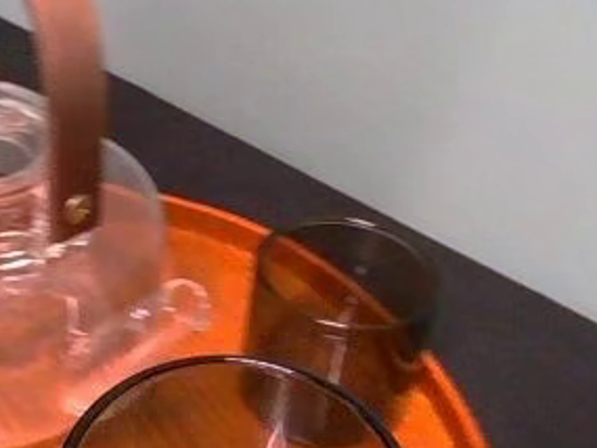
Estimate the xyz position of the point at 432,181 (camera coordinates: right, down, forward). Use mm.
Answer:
(69, -22, 449)

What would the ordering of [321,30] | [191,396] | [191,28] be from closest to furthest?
[191,396], [321,30], [191,28]

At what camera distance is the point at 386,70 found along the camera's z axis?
44.6cm

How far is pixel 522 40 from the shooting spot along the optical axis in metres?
0.40

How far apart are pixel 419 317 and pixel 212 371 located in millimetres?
119

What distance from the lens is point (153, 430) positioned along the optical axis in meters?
0.18

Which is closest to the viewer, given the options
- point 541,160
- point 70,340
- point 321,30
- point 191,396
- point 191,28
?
point 191,396

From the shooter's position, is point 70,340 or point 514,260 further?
point 514,260

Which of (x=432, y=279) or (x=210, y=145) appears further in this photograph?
(x=210, y=145)

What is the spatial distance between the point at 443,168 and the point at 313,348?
0.19m

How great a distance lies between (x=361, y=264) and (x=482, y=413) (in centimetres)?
7.8

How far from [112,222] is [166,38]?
296 mm

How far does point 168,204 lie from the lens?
15.91 inches

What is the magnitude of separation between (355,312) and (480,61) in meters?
0.15

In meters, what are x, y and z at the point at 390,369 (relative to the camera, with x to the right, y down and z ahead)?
(0.031, 0.051, 0.290)

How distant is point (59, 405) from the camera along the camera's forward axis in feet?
0.85

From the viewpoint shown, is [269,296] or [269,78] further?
[269,78]

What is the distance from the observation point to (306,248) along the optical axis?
31.9 centimetres

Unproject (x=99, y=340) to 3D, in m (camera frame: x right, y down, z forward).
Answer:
(-0.064, 0.037, 0.257)

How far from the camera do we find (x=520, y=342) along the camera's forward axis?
1.242ft

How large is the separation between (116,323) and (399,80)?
0.784 ft

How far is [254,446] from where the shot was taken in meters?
0.19

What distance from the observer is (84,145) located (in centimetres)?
23.0
